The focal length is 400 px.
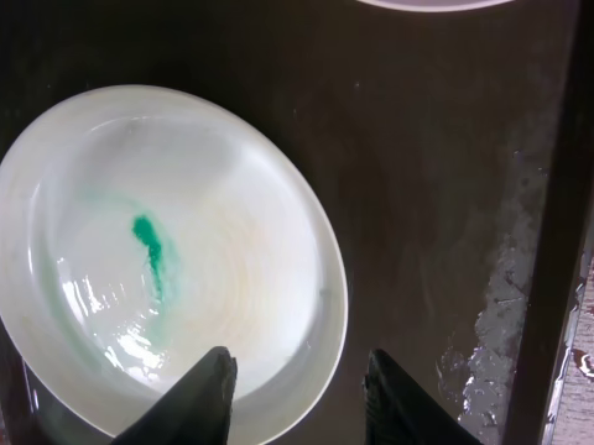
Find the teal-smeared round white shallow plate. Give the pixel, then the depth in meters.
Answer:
(187,284), 0.204 meters

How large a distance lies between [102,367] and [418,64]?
0.23 metres

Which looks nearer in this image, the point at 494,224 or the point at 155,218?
the point at 494,224

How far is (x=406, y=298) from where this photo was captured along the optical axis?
19.0 centimetres

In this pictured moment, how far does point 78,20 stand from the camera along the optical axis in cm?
19.1

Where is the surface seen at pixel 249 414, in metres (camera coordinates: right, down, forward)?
(-0.025, 0.099, 0.207)

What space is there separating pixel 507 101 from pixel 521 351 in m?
0.11

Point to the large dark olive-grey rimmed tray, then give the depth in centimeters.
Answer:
[448, 186], 17.5 centimeters

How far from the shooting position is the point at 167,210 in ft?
0.64

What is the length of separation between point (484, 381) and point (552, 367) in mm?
30

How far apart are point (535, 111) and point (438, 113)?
1.48 inches

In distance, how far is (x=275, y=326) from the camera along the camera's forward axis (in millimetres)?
199

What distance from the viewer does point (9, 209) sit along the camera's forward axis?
202 millimetres

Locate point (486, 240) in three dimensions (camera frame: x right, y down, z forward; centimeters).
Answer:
(8.4, 0.8, 17.7)

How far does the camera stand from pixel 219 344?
20.8 cm

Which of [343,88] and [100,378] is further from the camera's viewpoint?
[100,378]

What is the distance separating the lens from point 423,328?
19.2 cm

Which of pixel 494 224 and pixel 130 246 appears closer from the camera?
pixel 494 224

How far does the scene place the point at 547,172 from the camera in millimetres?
166
